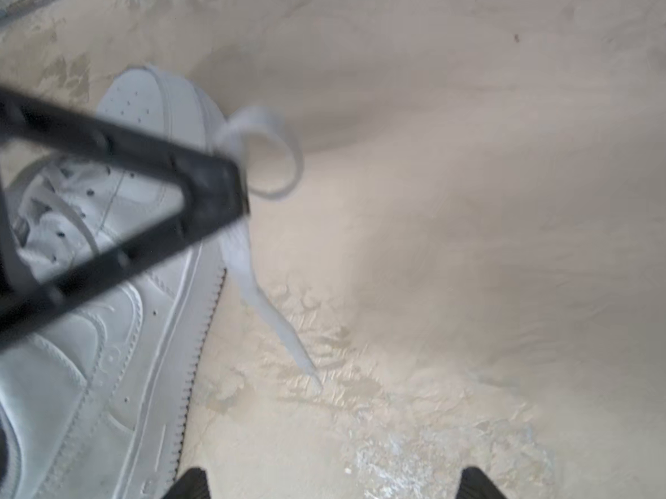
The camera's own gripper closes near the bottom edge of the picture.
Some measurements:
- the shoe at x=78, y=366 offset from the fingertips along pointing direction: 0.079 m
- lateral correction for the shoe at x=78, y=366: left
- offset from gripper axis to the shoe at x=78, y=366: 0.116 m left / 0.026 m down
